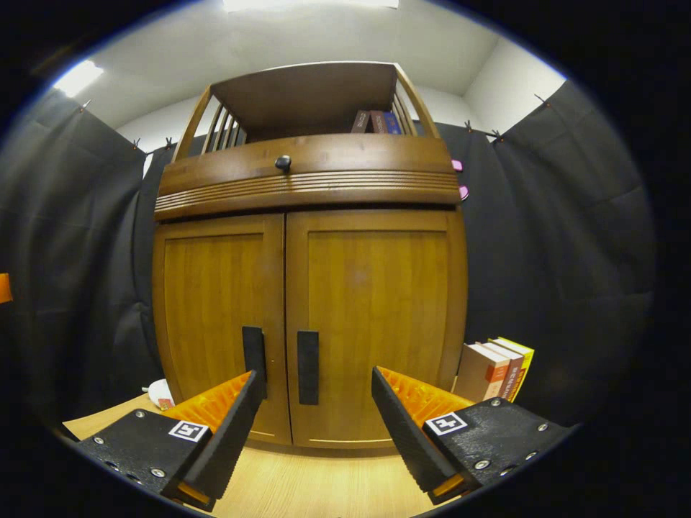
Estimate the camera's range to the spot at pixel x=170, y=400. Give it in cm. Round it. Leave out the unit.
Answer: 39
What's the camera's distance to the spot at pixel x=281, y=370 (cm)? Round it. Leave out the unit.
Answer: 35
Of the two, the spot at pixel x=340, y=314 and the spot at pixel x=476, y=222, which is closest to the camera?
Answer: spot at pixel x=340, y=314
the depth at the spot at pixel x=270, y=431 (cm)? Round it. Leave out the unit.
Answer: 33
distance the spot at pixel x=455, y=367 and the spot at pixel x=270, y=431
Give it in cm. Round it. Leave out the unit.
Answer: 39
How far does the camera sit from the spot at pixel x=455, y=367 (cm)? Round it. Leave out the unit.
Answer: 33
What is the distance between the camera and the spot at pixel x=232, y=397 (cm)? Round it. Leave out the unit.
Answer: 10
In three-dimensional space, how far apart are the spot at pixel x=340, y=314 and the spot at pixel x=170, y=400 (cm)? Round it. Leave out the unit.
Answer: 61
